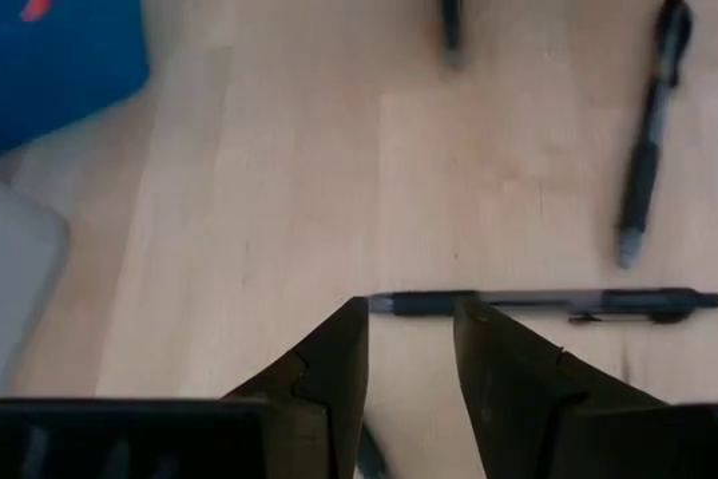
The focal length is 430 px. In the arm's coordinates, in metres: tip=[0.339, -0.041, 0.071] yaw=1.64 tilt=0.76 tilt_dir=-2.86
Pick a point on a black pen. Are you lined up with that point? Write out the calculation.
Black pen: at (665, 305)
Going straight down, the gripper lands at: (431, 361)
Offset right in the image ≈ 0.090 m
Offset up in the image ≈ 0.017 m
Image right, in the arm's axes = (cos(yaw), sin(yaw)) = (cos(1.64), sin(1.64)) = (-0.069, 0.998)
Image up, in the arm's axes = (-sin(yaw), cos(yaw)) = (-0.998, -0.069)
Move = offset right · image right + offset up · image up = 0.090 · (-0.069, 0.998) + 0.017 · (-0.998, -0.069) = (-0.023, 0.089) m
New position = tip + move = (0.339, -0.041) + (-0.023, 0.089) = (0.316, 0.048) m
Length of the move = √((-0.023)² + 0.089²) = 0.092 m
Lined up (within 0.02 m)? 0.092 ≥ 0.02, so no
